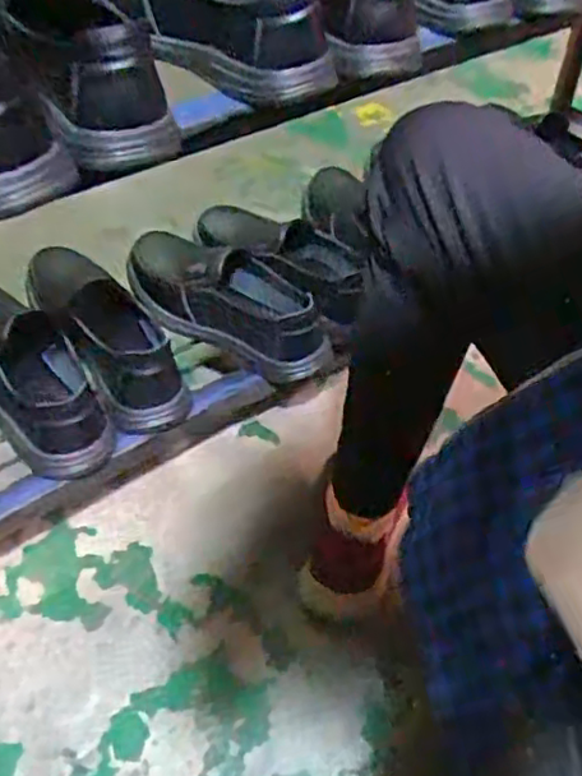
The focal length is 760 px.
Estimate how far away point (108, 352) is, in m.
0.781
